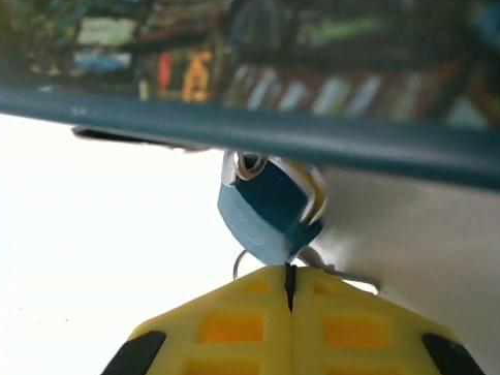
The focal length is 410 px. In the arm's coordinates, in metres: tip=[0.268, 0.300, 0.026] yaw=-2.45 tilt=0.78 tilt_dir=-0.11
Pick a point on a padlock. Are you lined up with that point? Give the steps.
Padlock: at (267, 212)
Where the gripper would land if lowered vertically: (325, 273)
Error right in the image ≈ -0.002 m
Error up in the image ≈ 0.018 m
Image right, in the arm's axes = (cos(yaw), sin(yaw)) = (cos(-2.45), sin(-2.45)) = (-0.770, -0.638)
Image up, in the arm's axes = (-sin(yaw), cos(yaw)) = (0.638, -0.770)
Move = error right · image right + error up · image up = -0.002 · (-0.770, -0.638) + 0.018 · (0.638, -0.770) = (0.013, -0.013) m
Goal = tip + move = (0.268, 0.300) + (0.013, -0.013) = (0.281, 0.287) m
Length of the move = √(0.013² + (-0.013)²) = 0.018 m
Lined up (within 0.02 m)? 0.018 < 0.02, so yes
